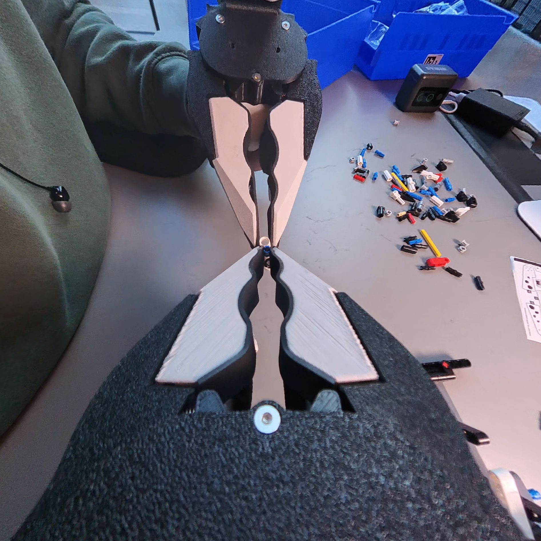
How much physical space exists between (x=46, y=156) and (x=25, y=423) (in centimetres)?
21.1

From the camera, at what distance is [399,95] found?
441 mm

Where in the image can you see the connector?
(264, 241)

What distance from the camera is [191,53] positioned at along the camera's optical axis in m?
0.15

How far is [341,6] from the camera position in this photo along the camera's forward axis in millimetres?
459

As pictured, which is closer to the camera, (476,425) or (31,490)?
(31,490)

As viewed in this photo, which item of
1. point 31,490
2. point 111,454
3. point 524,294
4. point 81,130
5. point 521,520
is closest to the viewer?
point 111,454

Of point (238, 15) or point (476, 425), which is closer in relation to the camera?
point (238, 15)

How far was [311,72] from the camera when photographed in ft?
0.54

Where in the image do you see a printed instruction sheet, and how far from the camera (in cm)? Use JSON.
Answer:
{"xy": [529, 297], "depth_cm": 25.3}

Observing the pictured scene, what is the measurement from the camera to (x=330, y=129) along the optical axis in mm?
391

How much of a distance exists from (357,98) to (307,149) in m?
0.41

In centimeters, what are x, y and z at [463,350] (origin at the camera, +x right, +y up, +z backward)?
(18.5, -7.7, -22.0)

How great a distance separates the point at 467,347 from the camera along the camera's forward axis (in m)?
0.22

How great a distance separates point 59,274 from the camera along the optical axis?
0.610ft

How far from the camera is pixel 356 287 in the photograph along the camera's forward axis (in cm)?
24.5

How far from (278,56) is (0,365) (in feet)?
0.93

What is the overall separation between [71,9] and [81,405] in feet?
1.26

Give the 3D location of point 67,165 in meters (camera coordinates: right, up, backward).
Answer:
(-0.190, 0.098, -0.215)
